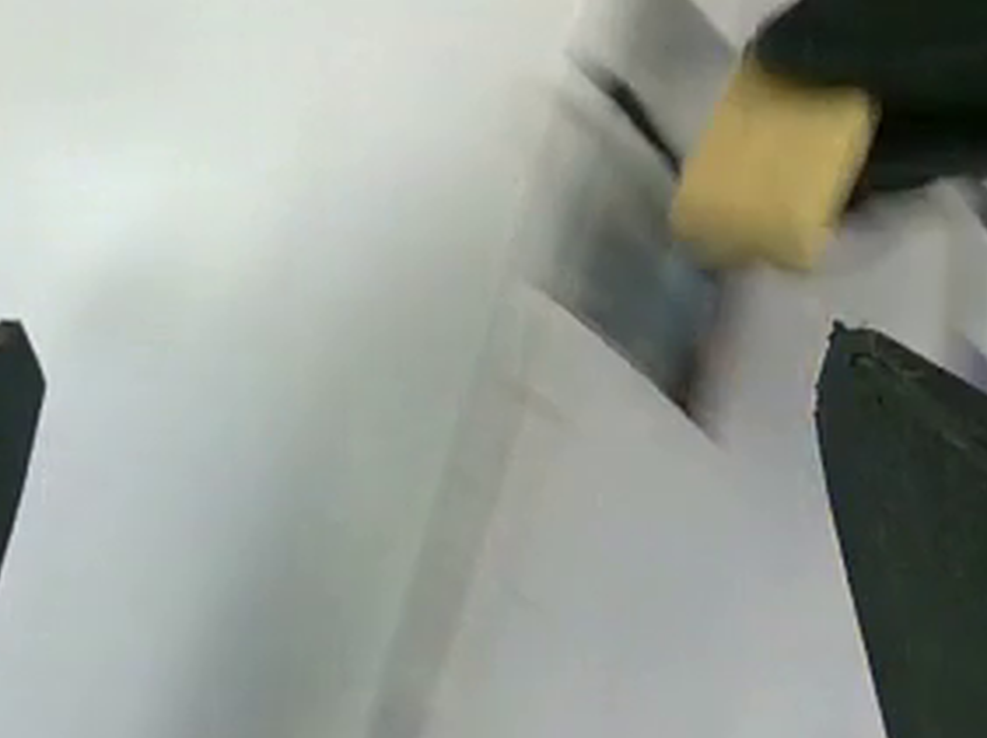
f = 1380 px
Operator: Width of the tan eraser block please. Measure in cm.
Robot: Looks like 2.4 centimeters.
